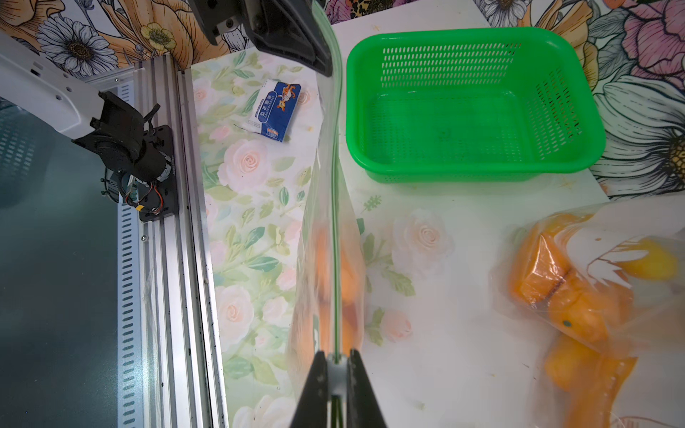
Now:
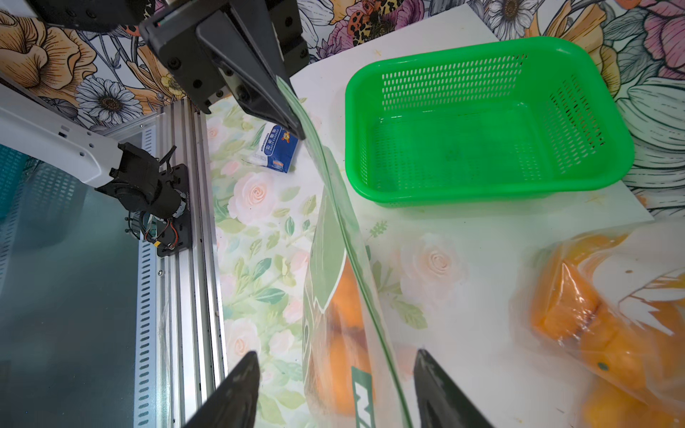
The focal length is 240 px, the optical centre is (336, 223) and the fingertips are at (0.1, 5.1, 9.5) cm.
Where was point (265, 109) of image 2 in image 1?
[286, 42]
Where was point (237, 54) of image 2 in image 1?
out of view
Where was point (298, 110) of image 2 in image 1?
[330, 41]
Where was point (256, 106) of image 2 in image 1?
[274, 39]
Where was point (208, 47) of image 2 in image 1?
out of view
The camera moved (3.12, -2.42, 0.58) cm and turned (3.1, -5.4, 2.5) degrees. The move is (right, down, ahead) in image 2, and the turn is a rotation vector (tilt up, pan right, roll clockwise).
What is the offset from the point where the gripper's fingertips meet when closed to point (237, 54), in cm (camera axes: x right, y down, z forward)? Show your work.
Same point in image 1: out of view, so can't triangulate
Estimated depth ≈ 14.8 cm
Right of the camera ≈ -6.1 cm
Down from the camera ≈ -9.8 cm
From the fingertips = (right, down, depth) - fingertips = (-6.1, -9.8, 14.8) - (0.1, 5.1, 9.5) = (-6.2, -14.9, 5.3) cm
Between the fingers? no
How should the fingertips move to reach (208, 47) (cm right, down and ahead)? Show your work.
Same point in image 1: out of view, so can't triangulate
Estimated depth ≈ 14.7 cm
Right of the camera ≈ -7.9 cm
Down from the camera ≈ -10.1 cm
From the fingertips = (right, down, depth) - fingertips = (-7.9, -10.1, 14.7) - (0.1, 5.1, 9.5) = (-8.0, -15.2, 5.2) cm
Between the fingers? no
